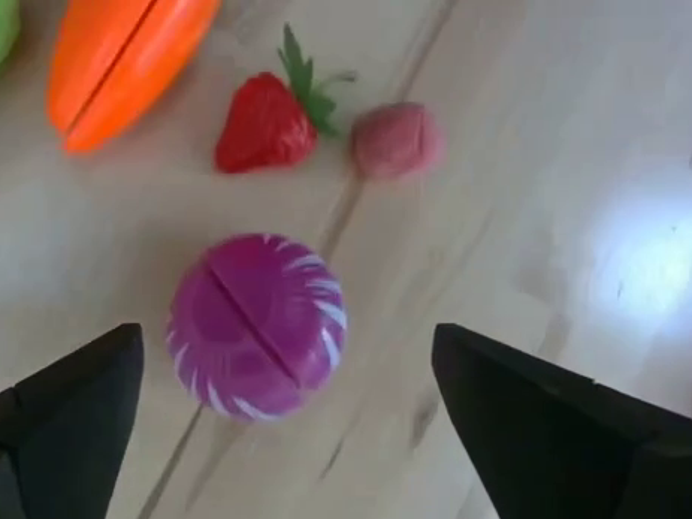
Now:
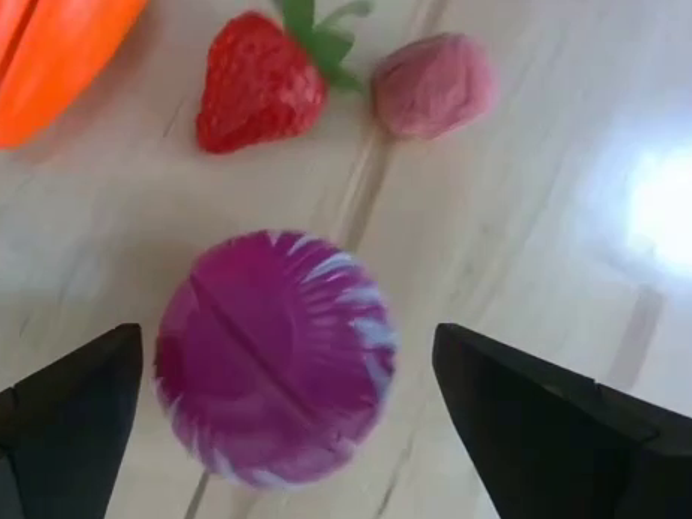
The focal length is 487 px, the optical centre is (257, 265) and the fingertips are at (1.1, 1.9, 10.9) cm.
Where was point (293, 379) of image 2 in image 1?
[271, 339]
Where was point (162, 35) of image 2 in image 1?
[198, 81]
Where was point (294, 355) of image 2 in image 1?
[272, 323]
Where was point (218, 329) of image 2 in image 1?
[221, 300]
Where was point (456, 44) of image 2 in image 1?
[414, 113]
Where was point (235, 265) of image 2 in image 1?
[236, 254]
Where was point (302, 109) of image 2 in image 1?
[296, 148]
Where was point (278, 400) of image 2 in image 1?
[259, 353]
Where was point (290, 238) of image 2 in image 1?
[277, 240]
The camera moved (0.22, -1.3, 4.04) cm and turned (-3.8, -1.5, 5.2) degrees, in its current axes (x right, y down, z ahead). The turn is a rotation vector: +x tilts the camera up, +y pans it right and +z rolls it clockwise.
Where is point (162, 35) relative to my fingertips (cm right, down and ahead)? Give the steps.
In image 1: (198, 81)
Lens distortion: small
Corrected for the turn = (198, 81) rotated by (3.8, 1.5, -5.2) degrees = (191, 50)
Parallax in x = 191 − 162 = 29 px
Pixels from centre = 191 − 257 = -66 px
Depth = (focal length × move right − pixels from centre × move ahead) / parallax = (487 × 0.22 − (-66) × 4.04) / 29 = (107.14 − (-266.64)) / 29 = 373.78 / 29 = 12.9 cm
Right of the camera = (x − centre x) × depth / focal length = (162 − 257) × 12.9 / 487 = -2.5 cm
Down from the camera = (y − centre y) × depth / focal length = (35 − 265) × 12.9 / 487 = -6.1 cm
Offset = (right, down, depth) − fingertips = (-2.5, -6.1, 12.9) − (1.1, 1.9, 10.9) = (-3.6, -8.0, 2.0) cm
Would closing now pinch that exact spot? no
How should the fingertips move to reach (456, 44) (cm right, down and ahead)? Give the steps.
In image 1: (414, 113)
Lens distortion: small
Corrected for the turn = (414, 113) rotated by (3.8, 1.5, -5.2) degrees = (416, 60)
Parallax in x = 416 − 456 = -40 px
Pixels from centre = 416 − 257 = 159 px
Depth = (focal length × move right − pixels from centre × move ahead) / parallax = (487 × 0.22 − 159 × 4.04) / (-40) = (107.14 − 642.36) / (-40) = -535.22 / (-40) = 13.4 cm
Right of the camera = (x − centre x) × depth / focal length = (456 − 257) × 13.4 / 487 = 5.5 cm
Down from the camera = (y − centre y) × depth / focal length = (44 − 265) × 13.4 / 487 = -6.1 cm
Offset = (right, down, depth) − fingertips = (5.5, -6.1, 13.4) − (1.1, 1.9, 10.9) = (4.4, -8.0, 2.5) cm
Would closing now pinch that exact spot? no
